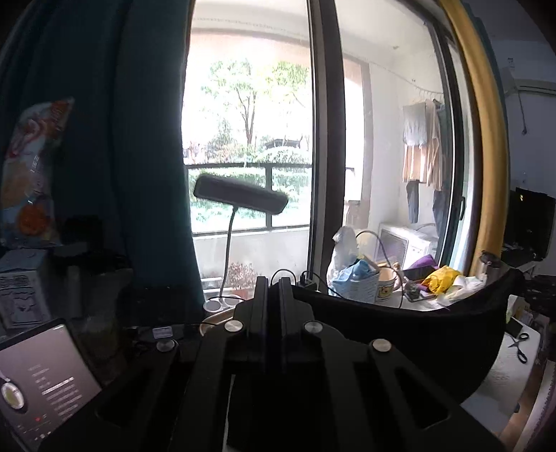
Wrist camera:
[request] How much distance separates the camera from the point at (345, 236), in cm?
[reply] 56.3 centimetres
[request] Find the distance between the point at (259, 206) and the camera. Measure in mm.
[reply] 356 millimetres
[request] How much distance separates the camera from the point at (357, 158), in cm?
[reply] 219.7 centimetres
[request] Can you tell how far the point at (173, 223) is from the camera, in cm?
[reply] 33.3 centimetres
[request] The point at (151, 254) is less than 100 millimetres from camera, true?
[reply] No
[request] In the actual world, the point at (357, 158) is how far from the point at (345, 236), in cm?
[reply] 193.1 centimetres
